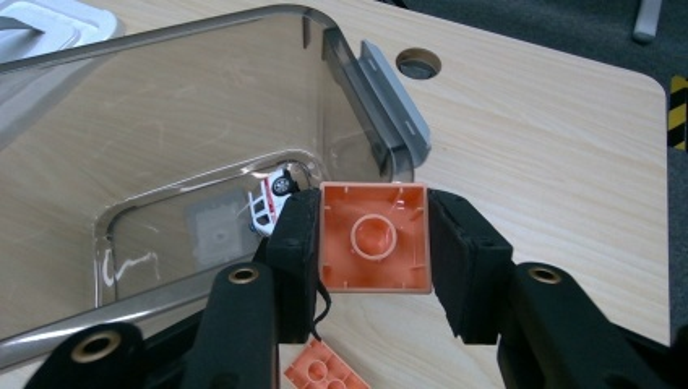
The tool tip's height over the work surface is seventeen centimetres.
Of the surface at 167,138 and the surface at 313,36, the surface at 313,36 is higher.
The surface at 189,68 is ten centimetres above the work surface.
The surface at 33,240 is zero centimetres above the work surface.
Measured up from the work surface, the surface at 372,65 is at twelve centimetres.
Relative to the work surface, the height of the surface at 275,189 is four centimetres.
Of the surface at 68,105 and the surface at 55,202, the surface at 68,105 is higher.
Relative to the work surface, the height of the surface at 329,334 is zero centimetres.
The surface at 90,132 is seven centimetres above the work surface.
